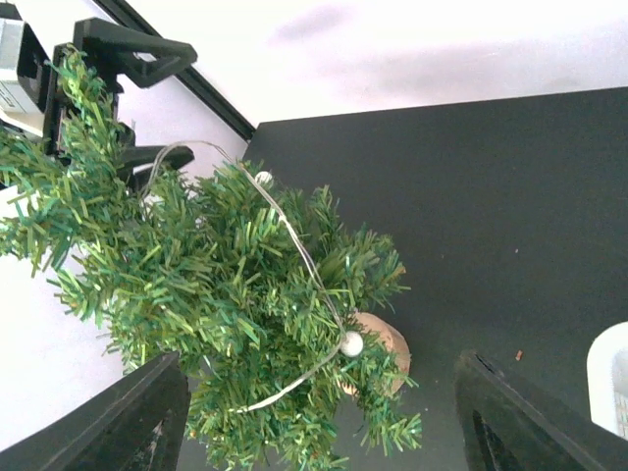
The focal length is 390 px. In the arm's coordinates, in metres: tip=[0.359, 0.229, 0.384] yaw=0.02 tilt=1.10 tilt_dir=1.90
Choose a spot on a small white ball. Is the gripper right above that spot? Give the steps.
Small white ball: pixel (351, 345)
Where the gripper would land: (520, 448)
Gap right in the image ~ -0.056 m
Gap up in the image ~ 0.047 m
Image right, in the arm's axes = (cos(yaw), sin(yaw)) = (cos(0.02), sin(0.02)) = (1.000, 0.020)
Image up, in the arm's axes = (-sin(yaw), cos(yaw)) = (-0.020, 1.000)
Move = gap right * image right + gap up * image up = -0.056 * (1.000, 0.020) + 0.047 * (-0.020, 1.000) = (-0.057, 0.046) m
Target = tip + move = (0.359, 0.229) + (-0.057, 0.046) = (0.302, 0.275) m
Distance to move = sqrt((-0.057)**2 + 0.046**2) = 0.073 m
Lined up (within 0.02 m)? 0.073 >= 0.02, so no
